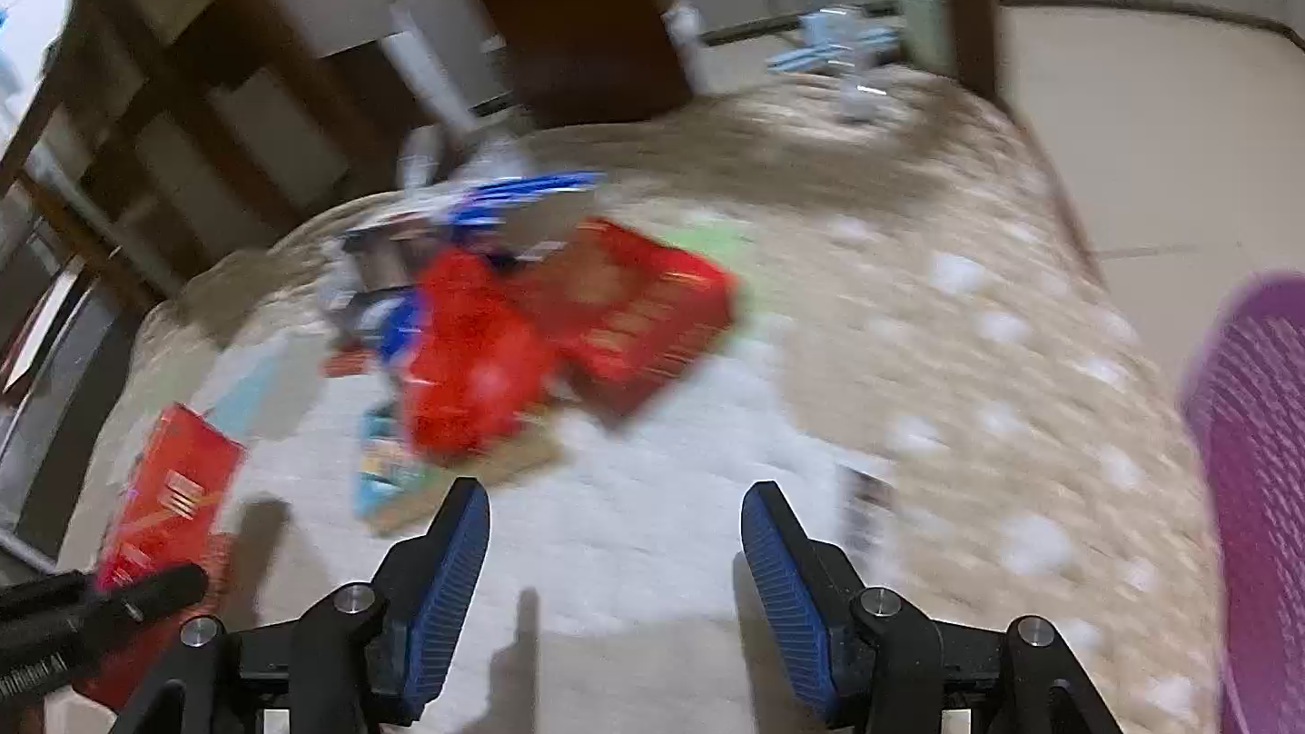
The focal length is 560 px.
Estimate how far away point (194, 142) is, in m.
0.30
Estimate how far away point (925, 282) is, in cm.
16.5
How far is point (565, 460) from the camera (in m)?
0.19
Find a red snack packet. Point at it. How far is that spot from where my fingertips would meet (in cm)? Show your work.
Where the fingertips would meet: pixel (616, 500), depth ≈ 12.9 cm
Red snack packet: pixel (629, 306), depth ≈ 18.0 cm
Ahead = object depth - fingertip depth = 18.0 - 12.9 = 5.1 cm
Right of the fingertips ≈ 0.5 cm
Down from the fingertips ≈ -4.9 cm
Straight-line distance = √(ahead² + right² + down²) = √(5.1² + 0.5² + (-4.9)²) = 7.1 cm
